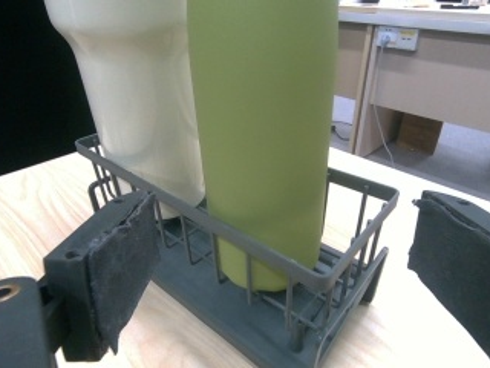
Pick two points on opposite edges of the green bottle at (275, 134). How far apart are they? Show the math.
Actual size ≈ 6.4 cm
Opposite edges: (199, 134), (329, 134)
Size in the image = 329 − 199 = 130 px
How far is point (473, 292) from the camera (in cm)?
7.5
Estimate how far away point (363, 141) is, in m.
1.80
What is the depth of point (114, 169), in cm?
23.7
